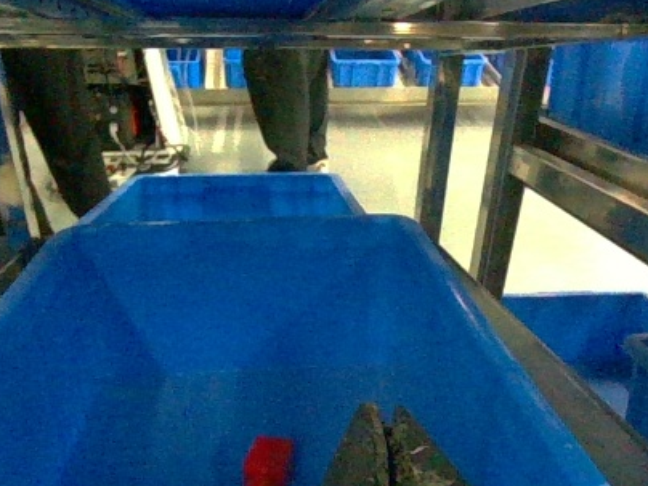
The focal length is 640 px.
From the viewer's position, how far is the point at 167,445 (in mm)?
552

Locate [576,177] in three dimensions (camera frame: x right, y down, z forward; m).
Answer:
(0.322, -0.083, 0.834)

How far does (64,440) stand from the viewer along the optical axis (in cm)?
50.6

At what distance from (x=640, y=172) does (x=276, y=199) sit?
55.8 centimetres

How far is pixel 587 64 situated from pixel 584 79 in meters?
0.019

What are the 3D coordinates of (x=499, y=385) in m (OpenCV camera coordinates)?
(0.100, 0.083, 0.366)

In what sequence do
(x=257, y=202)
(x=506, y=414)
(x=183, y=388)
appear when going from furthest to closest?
(x=257, y=202) → (x=183, y=388) → (x=506, y=414)

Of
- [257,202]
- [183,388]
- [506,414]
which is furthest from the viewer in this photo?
[257,202]

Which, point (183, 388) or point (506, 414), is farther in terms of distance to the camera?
point (183, 388)

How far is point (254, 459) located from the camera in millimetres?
492

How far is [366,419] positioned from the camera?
3.53 inches

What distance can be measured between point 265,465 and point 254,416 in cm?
11.2

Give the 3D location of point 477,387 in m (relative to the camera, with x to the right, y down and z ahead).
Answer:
(0.096, 0.092, 0.402)

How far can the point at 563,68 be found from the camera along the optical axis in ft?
3.195

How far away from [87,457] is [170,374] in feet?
0.461

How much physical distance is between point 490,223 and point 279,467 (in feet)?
2.242

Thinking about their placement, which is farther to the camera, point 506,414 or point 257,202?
point 257,202

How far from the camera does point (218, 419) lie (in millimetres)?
588

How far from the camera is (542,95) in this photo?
986 millimetres

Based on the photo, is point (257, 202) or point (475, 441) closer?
point (475, 441)

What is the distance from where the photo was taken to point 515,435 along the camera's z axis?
342 mm

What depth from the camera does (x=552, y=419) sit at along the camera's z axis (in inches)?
12.64

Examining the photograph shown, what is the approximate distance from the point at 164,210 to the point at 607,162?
0.667 metres
